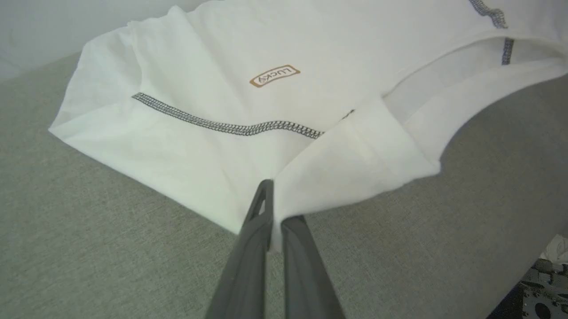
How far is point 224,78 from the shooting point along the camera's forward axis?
209mm

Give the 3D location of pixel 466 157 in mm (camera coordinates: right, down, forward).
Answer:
(162, 4, 187)

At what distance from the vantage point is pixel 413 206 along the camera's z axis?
168 millimetres

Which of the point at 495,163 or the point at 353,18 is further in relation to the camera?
the point at 353,18

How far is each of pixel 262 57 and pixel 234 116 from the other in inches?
3.28

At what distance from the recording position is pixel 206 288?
141 millimetres

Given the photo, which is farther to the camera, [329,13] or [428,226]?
[329,13]

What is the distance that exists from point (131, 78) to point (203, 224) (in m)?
0.171

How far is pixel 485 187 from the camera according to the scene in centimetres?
17.9

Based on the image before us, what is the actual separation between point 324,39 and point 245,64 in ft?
0.298

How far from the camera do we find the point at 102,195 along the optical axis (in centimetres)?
16.3

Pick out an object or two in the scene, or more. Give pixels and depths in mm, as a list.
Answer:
- garment (213, 53): 230 mm

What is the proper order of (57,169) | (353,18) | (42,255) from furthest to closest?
(353,18)
(57,169)
(42,255)

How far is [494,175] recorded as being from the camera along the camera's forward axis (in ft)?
0.602

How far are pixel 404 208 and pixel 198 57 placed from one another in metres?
0.238

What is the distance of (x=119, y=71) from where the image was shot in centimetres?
22.1

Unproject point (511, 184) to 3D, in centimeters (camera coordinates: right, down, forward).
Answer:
(20.2, 2.8, 18.2)

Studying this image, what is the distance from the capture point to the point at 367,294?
5.80 inches
